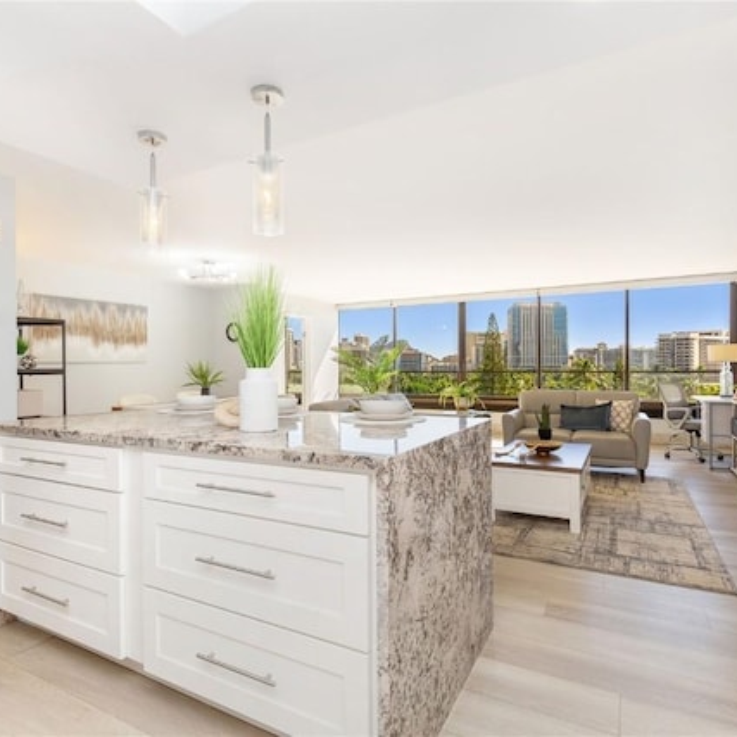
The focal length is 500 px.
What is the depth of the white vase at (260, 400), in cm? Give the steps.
Opposite edges: (258, 367), (258, 433)
Real size ≈ 22.2 cm
Apparent size = 433 - 367 = 66 px
Depth = focal length × real size / apparent size = 500 × 22.2 / 66 = 168.2 cm
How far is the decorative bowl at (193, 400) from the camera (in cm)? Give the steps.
Opposite edges: (175, 401), (216, 401)
Real size ≈ 19.2 cm
Apparent size = 216 - 175 = 41 px
Depth = focal length × real size / apparent size = 500 × 19.2 / 41 = 234.1 cm
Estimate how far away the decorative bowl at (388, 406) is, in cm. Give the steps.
Opposite edges: (359, 405), (410, 405)
Real size ≈ 19.6 cm
Apparent size = 410 - 359 = 51 px
Depth = focal length × real size / apparent size = 500 × 19.6 / 51 = 192.2 cm
